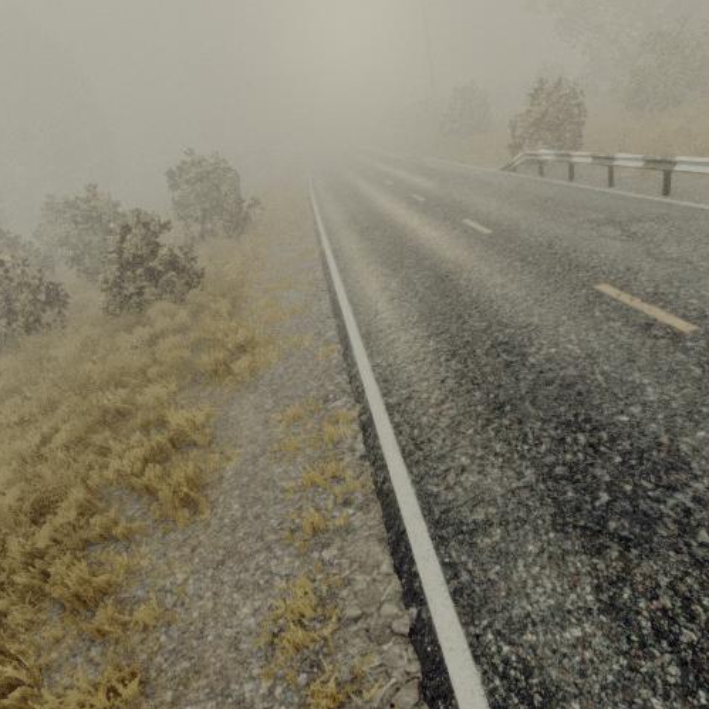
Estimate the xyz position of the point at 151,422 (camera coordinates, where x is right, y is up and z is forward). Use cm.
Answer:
(-301, -101, 677)

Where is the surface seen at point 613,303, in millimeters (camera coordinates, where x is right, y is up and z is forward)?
(3464, 685, 6054)

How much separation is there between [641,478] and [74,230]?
61.2 ft

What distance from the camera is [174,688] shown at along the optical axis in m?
3.27

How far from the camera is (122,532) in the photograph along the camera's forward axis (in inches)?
185

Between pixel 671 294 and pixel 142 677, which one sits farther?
pixel 671 294

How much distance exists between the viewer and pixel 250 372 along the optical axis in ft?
24.8

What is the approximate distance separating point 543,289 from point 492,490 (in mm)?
4189

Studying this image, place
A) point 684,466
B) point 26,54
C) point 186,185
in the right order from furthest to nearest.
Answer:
point 26,54
point 186,185
point 684,466

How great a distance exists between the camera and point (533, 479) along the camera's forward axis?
3845 millimetres

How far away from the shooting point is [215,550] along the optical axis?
4.33 meters

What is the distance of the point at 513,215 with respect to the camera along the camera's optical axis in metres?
11.2

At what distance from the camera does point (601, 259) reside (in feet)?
24.5

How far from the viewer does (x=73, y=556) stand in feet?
15.4

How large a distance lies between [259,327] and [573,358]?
618 cm

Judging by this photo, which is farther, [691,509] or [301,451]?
[301,451]

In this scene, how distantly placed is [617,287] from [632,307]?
70cm

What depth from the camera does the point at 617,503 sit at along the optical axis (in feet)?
11.2

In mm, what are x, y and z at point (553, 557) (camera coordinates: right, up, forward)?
(1413, -1441, 3195)

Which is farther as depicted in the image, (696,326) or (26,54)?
(26,54)

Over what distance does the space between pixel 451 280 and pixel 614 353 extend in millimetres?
3714

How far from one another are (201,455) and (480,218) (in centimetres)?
918

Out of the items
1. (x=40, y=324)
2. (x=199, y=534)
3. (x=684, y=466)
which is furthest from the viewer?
(x=40, y=324)
